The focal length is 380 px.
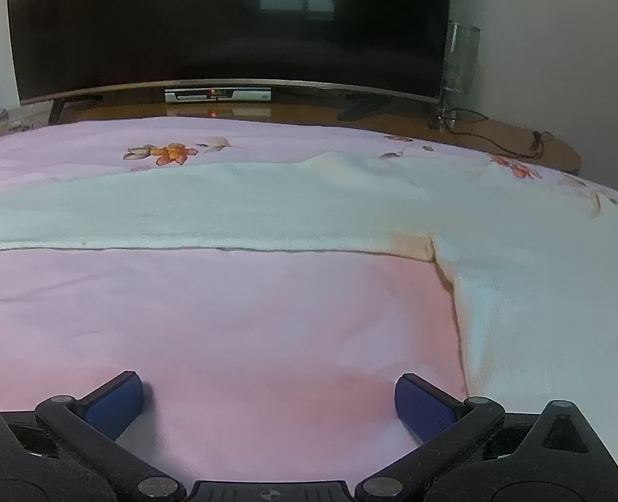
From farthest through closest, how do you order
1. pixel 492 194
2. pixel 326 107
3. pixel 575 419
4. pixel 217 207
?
pixel 326 107
pixel 492 194
pixel 217 207
pixel 575 419

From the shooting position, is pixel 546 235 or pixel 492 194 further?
pixel 492 194

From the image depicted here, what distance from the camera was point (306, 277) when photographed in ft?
0.67

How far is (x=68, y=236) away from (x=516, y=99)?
1212mm

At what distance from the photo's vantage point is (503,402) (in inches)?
5.54

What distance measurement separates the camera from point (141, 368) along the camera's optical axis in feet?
0.47

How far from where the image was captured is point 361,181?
1.003ft

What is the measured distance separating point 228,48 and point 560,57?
981 millimetres

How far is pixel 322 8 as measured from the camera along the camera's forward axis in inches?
29.07

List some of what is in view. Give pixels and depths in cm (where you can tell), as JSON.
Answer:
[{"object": "wooden stand", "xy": [322, 112], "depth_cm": 83.9}, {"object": "glass vase", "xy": [460, 67]}, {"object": "large dark TV", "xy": [230, 6], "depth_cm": 74.8}, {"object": "pink floral bedsheet", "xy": [219, 319], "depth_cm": 17.3}]

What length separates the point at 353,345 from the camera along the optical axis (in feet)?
0.54

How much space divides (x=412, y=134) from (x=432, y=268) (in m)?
0.62

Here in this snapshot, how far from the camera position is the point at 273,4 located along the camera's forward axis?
0.74 m

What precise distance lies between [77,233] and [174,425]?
6.46 inches

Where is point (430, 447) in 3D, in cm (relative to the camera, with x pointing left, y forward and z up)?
(-2.8, 7.4, -4.2)

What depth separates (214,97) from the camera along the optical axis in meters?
0.88

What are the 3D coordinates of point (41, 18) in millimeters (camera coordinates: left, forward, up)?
(724, 743, 689)

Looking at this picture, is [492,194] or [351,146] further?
[351,146]
